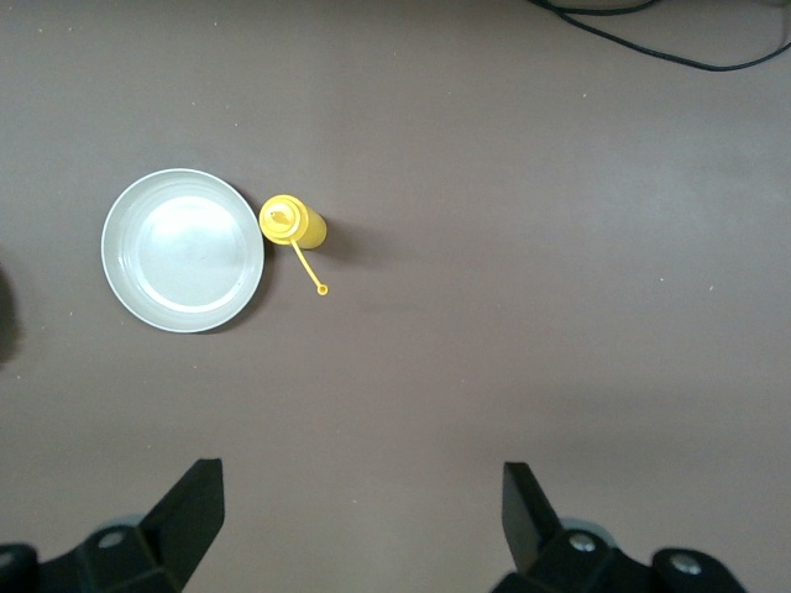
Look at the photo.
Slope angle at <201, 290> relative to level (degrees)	2
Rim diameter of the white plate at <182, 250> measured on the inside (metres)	0.19
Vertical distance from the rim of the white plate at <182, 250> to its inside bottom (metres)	0.02
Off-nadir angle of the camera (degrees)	4
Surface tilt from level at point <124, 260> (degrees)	29
